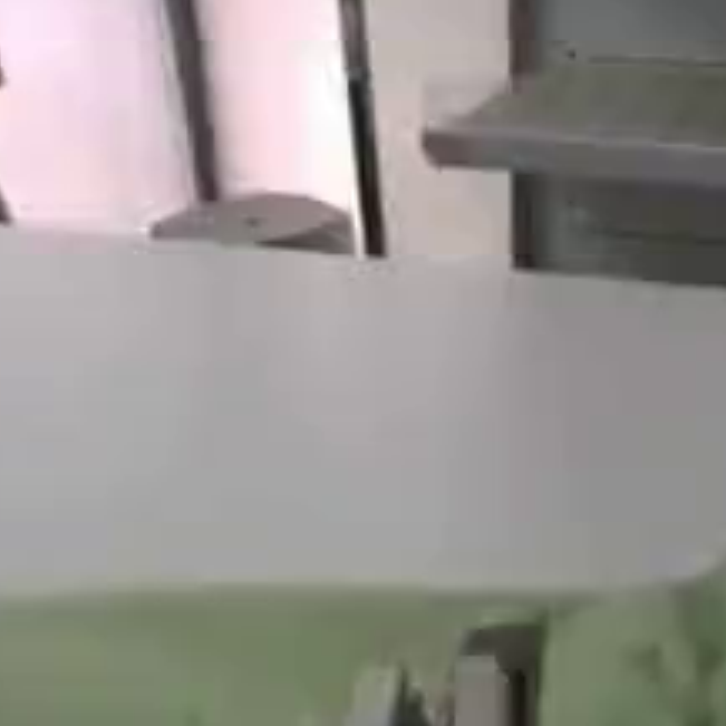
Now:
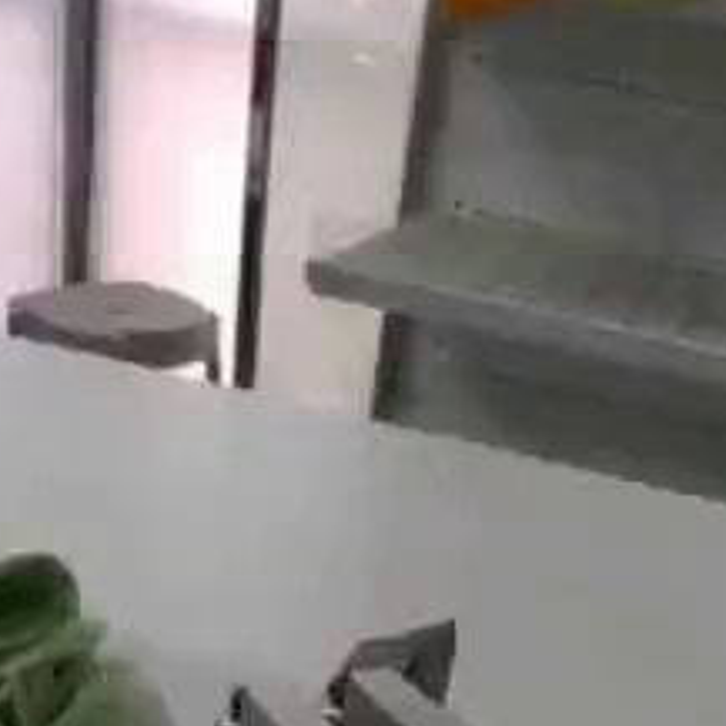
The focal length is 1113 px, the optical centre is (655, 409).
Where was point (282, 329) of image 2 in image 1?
[413, 212]
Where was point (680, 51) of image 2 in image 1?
out of view
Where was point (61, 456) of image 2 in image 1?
[183, 347]
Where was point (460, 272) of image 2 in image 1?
[583, 121]
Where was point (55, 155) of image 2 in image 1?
[170, 76]
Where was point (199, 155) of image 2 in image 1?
[306, 51]
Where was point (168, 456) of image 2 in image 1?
[294, 334]
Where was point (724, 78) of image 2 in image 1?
out of view
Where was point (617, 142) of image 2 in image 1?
out of view
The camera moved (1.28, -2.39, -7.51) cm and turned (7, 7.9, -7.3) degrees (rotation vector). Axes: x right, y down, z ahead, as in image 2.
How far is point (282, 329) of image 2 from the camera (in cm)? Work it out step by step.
Match in image 1: (413, 212)
Lens distortion: small
With the camera's turn undone = (413, 212) rotated by (-7, -7.9, 7.3) degrees = (271, 305)
Shift in y = 305 - 329 = -24 px
Pixels from centre = 305 - 409 = -104 px
Depth = (focal length · move down - pixels from centre · move ahead) / shift = (1113 · (-2.39) - (-104) · (-7.51)) / (-24) = (-2660.07 - 781.04) / (-24) = -3441.11 / (-24) = 143.4 cm
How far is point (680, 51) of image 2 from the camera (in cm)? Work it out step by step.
Match in image 1: out of view, so can't triangulate
Depth ≈ 143.6 cm
